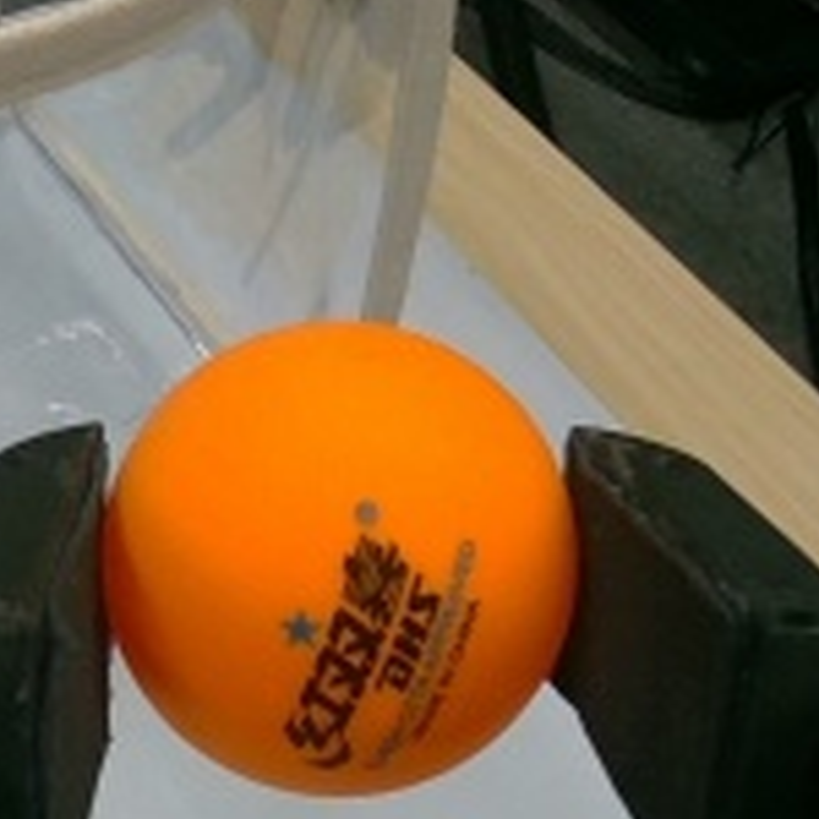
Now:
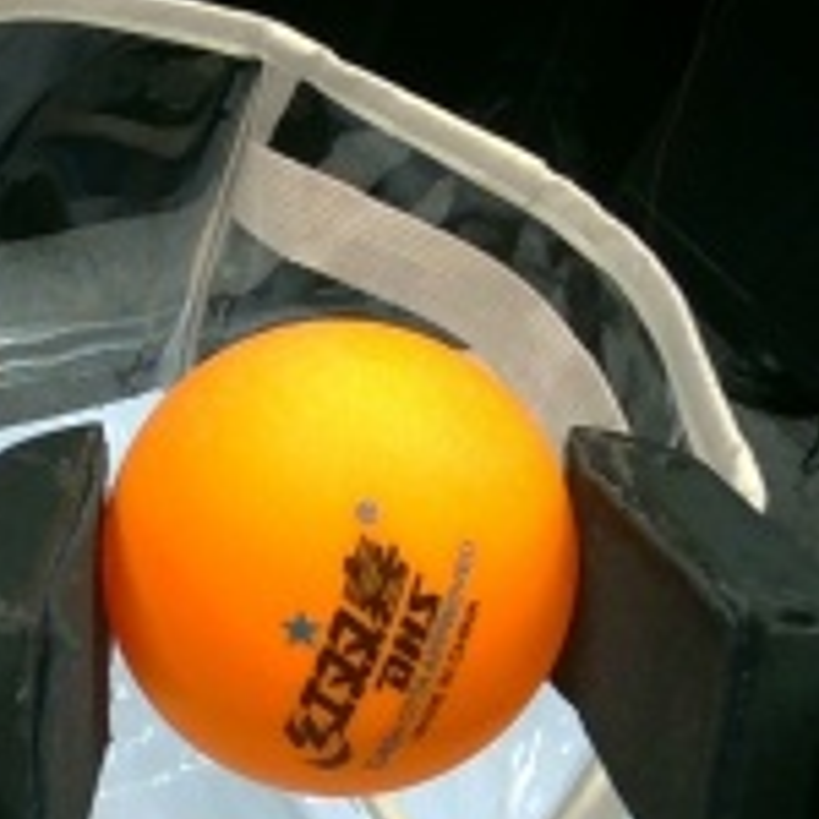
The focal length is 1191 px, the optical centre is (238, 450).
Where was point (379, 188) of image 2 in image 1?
out of view
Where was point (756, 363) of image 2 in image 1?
[684, 68]
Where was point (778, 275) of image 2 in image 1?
out of view
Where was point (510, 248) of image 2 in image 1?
out of view
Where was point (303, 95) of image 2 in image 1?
out of view
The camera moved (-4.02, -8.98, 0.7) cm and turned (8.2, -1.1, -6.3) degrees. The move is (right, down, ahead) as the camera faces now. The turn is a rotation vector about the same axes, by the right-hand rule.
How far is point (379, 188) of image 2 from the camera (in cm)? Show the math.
Match in image 1: out of view, so can't triangulate
Depth ≈ 31.0 cm
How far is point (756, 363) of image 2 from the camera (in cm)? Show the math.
Match in image 1: (684, 68)
Lens distortion: small
Without the rotation = (684, 68) rotated by (-8.2, 1.1, 6.3) degrees = (725, 297)
Disparity in y = 297 − 363 = -66 px
Pixels from centre = 297 − 450 = -153 px
Depth = (focal length × move down − pixels from centre × move ahead) / disparity = (1191 × (-8.98) − (-153) × 0.7) / (-66) = (-10695.18 − (-107.1)) / (-66) = -10588.08 / (-66) = 160.4 cm
